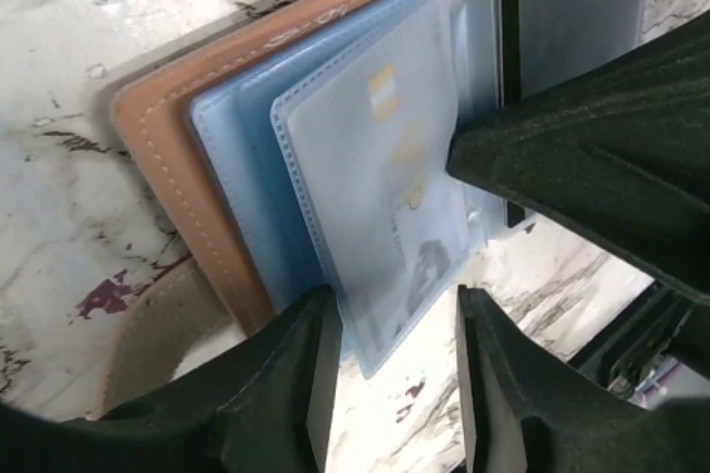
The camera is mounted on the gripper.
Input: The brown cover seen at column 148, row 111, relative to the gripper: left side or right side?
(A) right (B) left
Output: B
